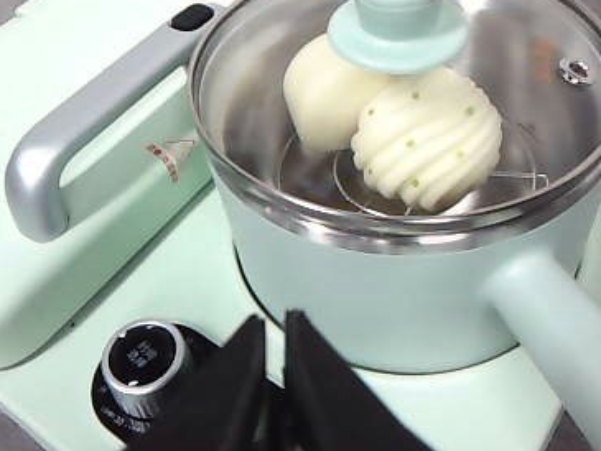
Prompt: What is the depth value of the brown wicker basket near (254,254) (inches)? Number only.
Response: Brown wicker basket not visible.

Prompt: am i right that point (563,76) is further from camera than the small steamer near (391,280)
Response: Yep.

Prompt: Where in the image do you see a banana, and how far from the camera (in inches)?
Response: Not visible.

